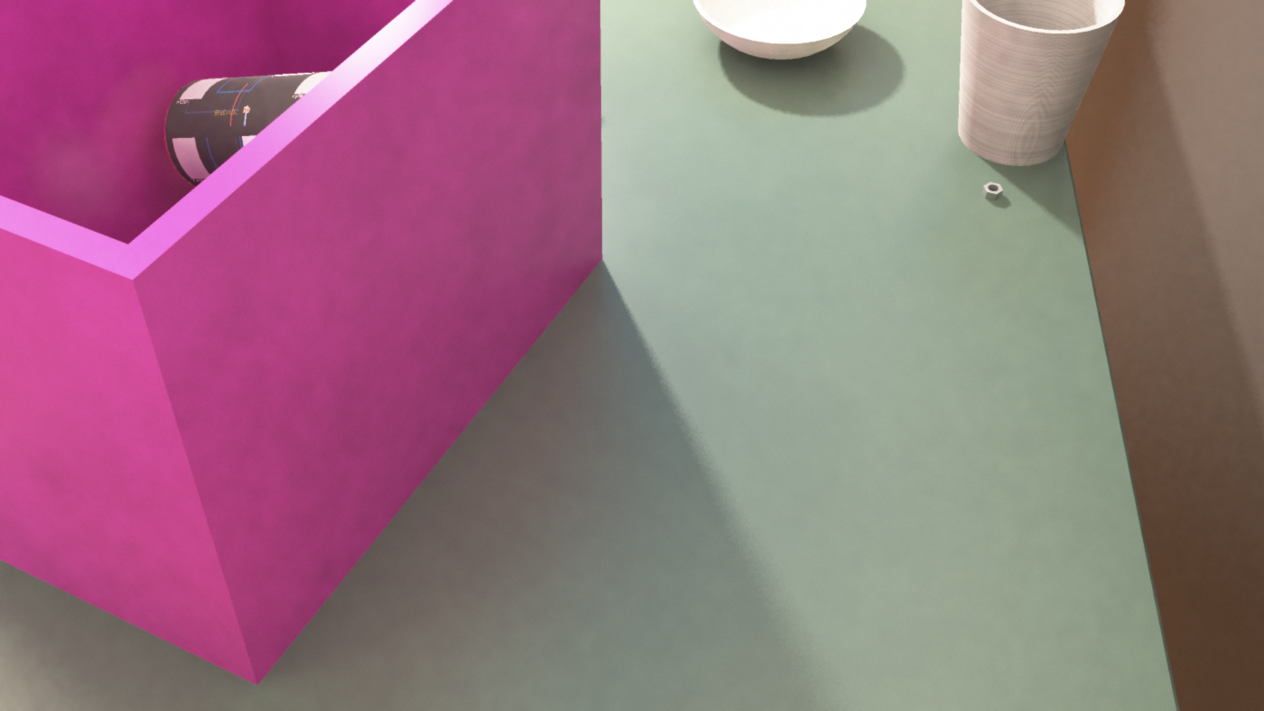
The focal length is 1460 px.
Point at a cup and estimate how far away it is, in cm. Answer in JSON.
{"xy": [1027, 73], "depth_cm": 79.5}
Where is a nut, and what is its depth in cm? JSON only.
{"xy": [992, 191], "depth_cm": 82.2}
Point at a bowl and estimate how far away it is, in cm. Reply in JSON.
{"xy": [780, 24], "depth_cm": 94.7}
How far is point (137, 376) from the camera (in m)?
0.48
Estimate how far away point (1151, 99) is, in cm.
115.9
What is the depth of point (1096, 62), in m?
0.81
